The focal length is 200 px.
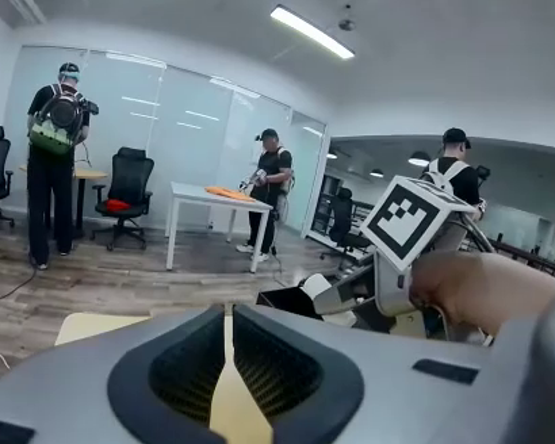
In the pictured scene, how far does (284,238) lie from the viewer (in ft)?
12.800

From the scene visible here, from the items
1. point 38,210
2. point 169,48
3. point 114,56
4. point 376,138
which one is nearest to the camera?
point 38,210

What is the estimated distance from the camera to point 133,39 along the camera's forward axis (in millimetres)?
1673

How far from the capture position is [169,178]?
8.240 feet

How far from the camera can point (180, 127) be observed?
7.906 feet

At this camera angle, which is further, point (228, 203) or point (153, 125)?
point (153, 125)

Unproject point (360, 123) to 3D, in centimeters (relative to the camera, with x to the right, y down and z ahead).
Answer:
(155.5, -171.9, 346.8)

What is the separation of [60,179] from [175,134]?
1.672 m

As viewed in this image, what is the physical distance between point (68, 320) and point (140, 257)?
1.852 meters

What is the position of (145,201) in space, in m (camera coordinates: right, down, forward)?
(-1.446, -0.223, 1.942)

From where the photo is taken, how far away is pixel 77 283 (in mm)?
1027

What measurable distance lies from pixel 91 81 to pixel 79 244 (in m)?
2.081

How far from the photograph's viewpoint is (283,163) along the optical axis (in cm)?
233.0

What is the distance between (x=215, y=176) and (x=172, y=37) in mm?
2182

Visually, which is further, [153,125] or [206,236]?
[206,236]

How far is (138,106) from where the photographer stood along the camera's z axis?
2.004 m

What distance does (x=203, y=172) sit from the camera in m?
2.776

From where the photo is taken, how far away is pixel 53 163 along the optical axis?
3.016 ft

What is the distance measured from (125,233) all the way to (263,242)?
166.6 cm

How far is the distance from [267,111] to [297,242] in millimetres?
2364

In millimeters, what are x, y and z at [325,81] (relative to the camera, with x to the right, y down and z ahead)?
(1056, -2703, 3581)

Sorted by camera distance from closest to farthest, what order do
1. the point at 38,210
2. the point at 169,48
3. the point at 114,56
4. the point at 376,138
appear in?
the point at 38,210 → the point at 114,56 → the point at 169,48 → the point at 376,138
